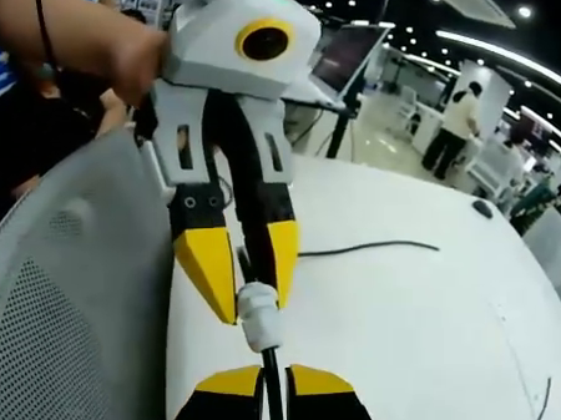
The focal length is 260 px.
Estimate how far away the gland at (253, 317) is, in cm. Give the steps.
Real span ~ 2.0 cm
Edges: (238, 321), (280, 313)
Span in the image = sqrt((280 - 238)**2 + (321 - 313)**2) = 43 px
Depth = focal length * real span / span in the image = 260 * 2.0 / 43 = 12.1 cm
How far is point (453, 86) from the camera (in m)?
3.737
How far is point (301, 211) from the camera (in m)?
0.462
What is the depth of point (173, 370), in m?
0.229
